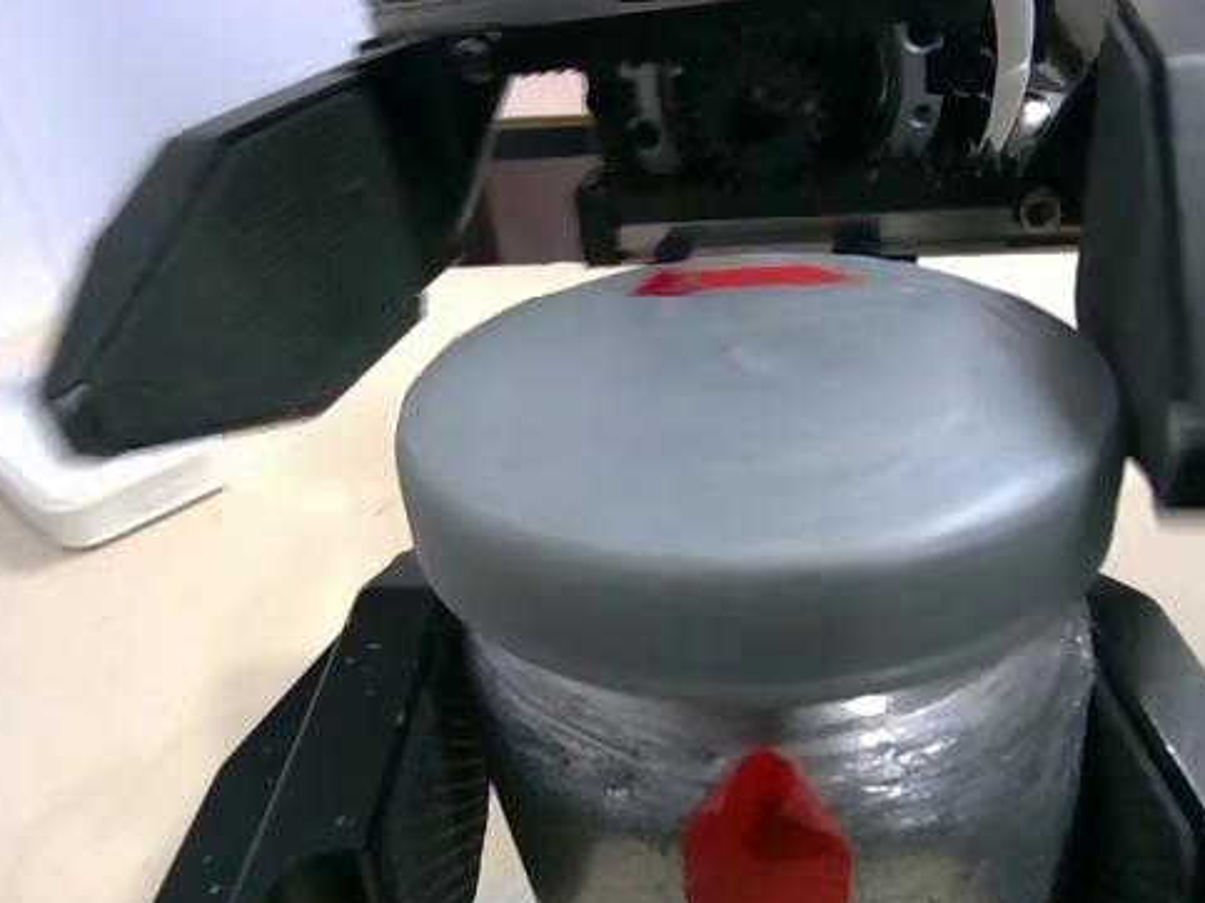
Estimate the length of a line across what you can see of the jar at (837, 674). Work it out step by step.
Actual size ≈ 4.2 cm
Endpoints: (475, 674), (1091, 674)
Size in pixels = 1091 − 475 = 616 px
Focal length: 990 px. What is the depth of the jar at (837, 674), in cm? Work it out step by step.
Depth = focal length × actual size ÷ size in pixels = 990 × 4.2 ÷ 616 = 6.8 cm
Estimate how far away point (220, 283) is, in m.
0.079
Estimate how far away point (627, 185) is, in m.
0.137
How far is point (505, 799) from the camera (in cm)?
7.6
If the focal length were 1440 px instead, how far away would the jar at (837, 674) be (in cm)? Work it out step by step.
Depth = focal length × actual size ÷ size in pixels = 1440 × 4.2 ÷ 616 = 9.8 cm
